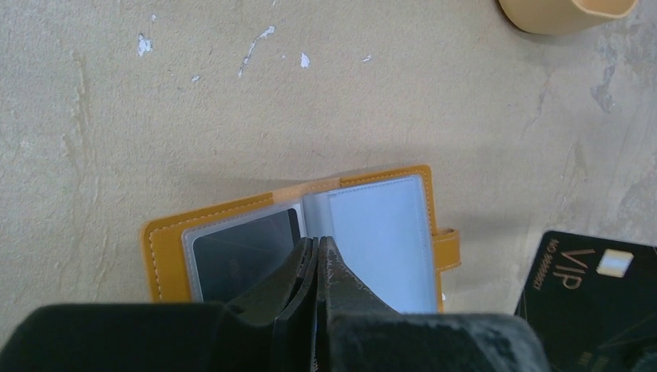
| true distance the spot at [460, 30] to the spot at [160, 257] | 21.1 centimetres |
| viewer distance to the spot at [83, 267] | 13.7 centimetres |
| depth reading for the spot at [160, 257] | 13.4 centimetres |
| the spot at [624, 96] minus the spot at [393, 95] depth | 10.3 centimetres |
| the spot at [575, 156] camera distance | 27.1 centimetres |
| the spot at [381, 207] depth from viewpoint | 17.5 centimetres |
